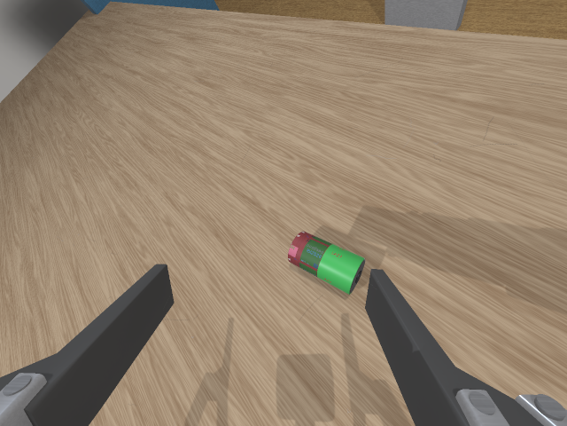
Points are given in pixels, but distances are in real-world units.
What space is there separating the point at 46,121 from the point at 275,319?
36.80 inches

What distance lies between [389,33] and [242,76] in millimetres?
231

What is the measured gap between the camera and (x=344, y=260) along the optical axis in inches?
7.27

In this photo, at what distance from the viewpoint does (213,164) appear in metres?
0.336

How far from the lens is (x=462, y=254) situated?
0.184 m

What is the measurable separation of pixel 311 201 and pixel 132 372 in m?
0.278

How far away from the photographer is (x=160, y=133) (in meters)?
0.421

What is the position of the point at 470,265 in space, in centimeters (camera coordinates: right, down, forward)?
(14.8, 4.2, 17.9)

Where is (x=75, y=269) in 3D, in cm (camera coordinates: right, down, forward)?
(-33.3, 9.0, 36.4)

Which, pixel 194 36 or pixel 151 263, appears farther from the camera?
pixel 194 36

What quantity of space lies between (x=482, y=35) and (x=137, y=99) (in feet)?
2.001

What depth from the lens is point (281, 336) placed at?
0.211m

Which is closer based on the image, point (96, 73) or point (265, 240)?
point (265, 240)

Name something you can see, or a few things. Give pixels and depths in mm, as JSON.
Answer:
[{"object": "battery", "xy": [326, 261], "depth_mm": 189}]

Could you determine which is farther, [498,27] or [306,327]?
[498,27]

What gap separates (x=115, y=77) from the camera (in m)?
0.611

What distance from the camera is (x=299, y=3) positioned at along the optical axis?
2090mm

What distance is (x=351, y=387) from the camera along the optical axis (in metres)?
0.178
